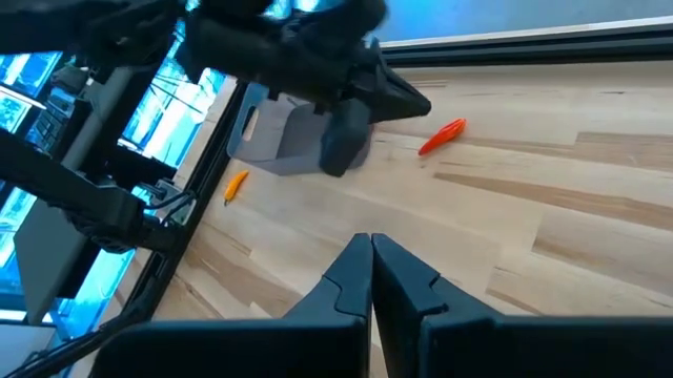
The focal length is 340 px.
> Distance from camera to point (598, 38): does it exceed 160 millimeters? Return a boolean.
true
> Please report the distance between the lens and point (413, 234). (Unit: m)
0.353 meters
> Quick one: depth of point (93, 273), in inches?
31.9 inches
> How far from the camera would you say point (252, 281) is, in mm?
471 millimeters
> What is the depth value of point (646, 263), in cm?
23.8 centimeters
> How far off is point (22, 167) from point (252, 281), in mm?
299 millimeters
